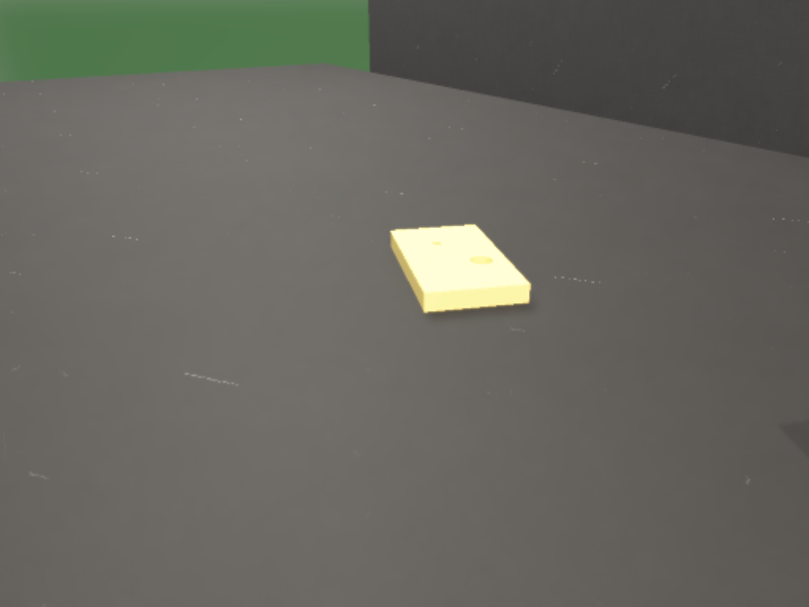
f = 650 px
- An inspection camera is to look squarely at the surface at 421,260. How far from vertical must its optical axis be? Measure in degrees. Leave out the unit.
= 0
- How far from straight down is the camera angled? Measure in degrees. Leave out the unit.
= 65
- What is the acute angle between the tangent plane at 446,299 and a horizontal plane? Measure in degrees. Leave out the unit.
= 88
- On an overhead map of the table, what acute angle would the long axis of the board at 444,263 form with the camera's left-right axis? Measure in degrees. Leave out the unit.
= 79
